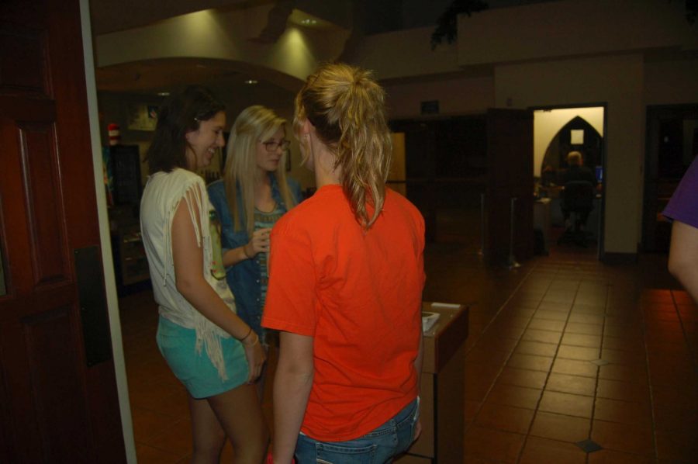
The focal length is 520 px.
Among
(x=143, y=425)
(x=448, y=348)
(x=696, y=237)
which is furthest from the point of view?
(x=143, y=425)

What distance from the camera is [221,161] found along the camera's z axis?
11.7 metres

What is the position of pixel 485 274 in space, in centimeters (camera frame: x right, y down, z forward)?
(176, 54, 670)

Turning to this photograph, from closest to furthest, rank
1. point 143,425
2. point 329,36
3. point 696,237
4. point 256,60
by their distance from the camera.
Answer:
point 696,237 → point 143,425 → point 256,60 → point 329,36

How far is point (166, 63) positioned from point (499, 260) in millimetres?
4918

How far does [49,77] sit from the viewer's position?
1.35 m

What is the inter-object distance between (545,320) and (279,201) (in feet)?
11.2

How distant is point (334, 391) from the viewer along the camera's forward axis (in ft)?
3.85

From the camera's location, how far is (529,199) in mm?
7641

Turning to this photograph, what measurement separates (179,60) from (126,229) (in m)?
2.07

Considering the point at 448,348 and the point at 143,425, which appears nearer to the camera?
the point at 448,348

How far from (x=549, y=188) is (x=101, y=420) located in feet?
30.2

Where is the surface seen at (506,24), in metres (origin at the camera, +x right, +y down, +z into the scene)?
(2.18, -2.88, 7.22)

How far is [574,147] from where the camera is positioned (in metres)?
11.5

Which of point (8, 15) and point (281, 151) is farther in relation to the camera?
point (281, 151)

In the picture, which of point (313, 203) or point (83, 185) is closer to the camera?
point (313, 203)

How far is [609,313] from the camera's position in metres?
4.92

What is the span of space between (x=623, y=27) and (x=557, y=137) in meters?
5.31

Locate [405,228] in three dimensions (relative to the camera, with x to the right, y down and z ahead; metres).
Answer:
(0.13, -0.01, 1.24)

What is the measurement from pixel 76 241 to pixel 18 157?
0.26 m

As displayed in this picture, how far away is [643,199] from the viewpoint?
25.1ft

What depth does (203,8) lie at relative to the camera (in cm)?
420

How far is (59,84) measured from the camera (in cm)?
138
